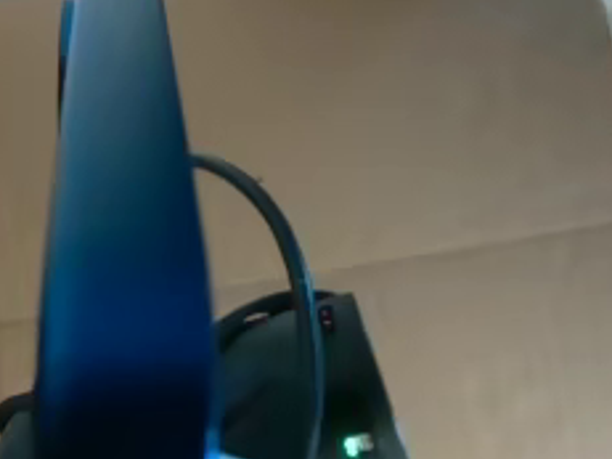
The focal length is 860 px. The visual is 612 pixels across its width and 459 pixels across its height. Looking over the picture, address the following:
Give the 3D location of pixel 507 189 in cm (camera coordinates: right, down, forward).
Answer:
(21.7, -4.7, 103.6)

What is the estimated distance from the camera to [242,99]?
3.319 feet

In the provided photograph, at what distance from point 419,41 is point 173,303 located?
3.227 feet

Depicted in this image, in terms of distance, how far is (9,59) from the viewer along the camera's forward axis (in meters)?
0.992

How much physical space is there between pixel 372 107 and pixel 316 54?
8.8 centimetres

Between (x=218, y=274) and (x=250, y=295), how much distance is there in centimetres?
4.4

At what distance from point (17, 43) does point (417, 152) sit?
48.9 cm

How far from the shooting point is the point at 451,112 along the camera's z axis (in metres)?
1.024

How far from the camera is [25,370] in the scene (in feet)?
3.372

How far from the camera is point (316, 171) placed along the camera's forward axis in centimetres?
102.5

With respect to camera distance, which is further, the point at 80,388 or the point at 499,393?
the point at 499,393

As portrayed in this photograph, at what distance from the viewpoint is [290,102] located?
1.014 meters

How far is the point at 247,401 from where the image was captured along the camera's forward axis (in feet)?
0.882

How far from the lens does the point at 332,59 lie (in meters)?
1.012

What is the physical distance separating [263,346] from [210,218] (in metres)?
0.741

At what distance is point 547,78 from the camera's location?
102.4 centimetres

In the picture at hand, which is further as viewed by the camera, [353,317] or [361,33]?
[361,33]

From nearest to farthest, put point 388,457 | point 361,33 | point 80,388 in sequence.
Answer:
point 80,388, point 388,457, point 361,33

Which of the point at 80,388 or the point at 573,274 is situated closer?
the point at 80,388

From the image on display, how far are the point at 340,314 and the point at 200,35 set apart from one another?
766 mm

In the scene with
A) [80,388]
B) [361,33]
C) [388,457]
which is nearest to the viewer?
[80,388]

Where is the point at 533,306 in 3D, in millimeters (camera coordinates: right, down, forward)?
(244, 82, 1053)

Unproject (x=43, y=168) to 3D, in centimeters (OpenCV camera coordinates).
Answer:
(-31.5, -7.2, 100.6)
